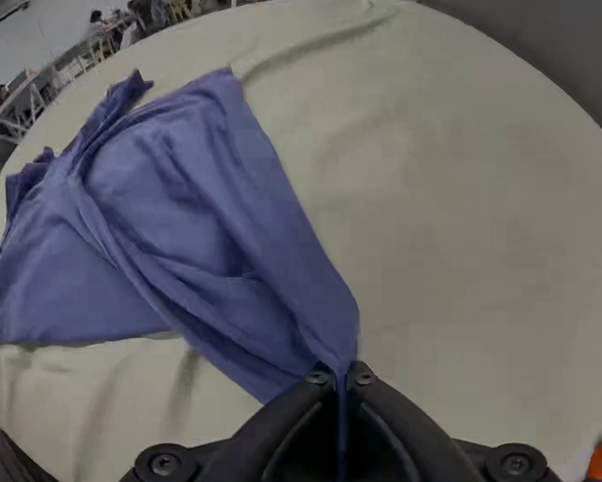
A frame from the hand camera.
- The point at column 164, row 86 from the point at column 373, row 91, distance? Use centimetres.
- About 30.8 centimetres.
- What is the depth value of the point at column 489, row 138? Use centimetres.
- About 17.3 centimetres.
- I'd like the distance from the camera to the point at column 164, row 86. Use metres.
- About 0.301 metres.
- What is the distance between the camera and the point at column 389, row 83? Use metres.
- About 0.227 metres.
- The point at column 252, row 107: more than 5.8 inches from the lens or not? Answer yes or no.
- Yes.
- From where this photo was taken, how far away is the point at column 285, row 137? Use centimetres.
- About 19.7 centimetres.
